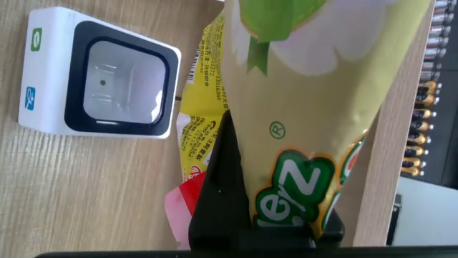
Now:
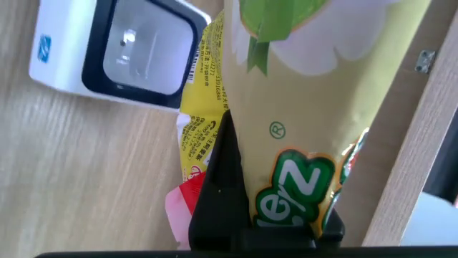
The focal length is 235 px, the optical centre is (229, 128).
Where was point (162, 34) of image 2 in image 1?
[137, 70]
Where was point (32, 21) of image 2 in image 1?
[19, 73]
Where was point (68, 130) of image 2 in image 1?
[60, 168]
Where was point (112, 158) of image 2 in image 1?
[105, 189]
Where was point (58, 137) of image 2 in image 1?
[50, 175]
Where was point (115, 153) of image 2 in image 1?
[107, 184]
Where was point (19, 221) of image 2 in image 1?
out of view
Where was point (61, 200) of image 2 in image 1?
[58, 236]
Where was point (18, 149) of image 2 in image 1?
[13, 191]
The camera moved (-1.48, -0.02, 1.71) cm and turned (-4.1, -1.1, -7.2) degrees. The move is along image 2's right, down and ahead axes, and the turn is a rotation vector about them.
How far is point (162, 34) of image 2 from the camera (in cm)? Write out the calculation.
Match in image 1: (137, 70)
Lens distortion: small
Without the rotation = (137, 70) rotated by (4.1, 1.1, 7.2) degrees = (149, 41)
Disparity in x = 149 - 162 = -13 px
Pixels from centre = 149 - 229 = -80 px
Depth = (focal length · move right - pixels from centre · move ahead) / disparity = (235 · (-1.48) - (-80) · 1.71) / (-13) = (-347.8 - (-136.8)) / (-13) = -211 / (-13) = 16.2 cm
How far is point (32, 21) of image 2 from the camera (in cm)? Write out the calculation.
Match in image 1: (19, 73)
Lens distortion: small
Without the rotation = (19, 73) rotated by (4.1, 1.1, 7.2) degrees = (32, 30)
Disparity in y = 30 - 21 = 9 px, too small to triangulate
Depth ≈ 16.2 cm
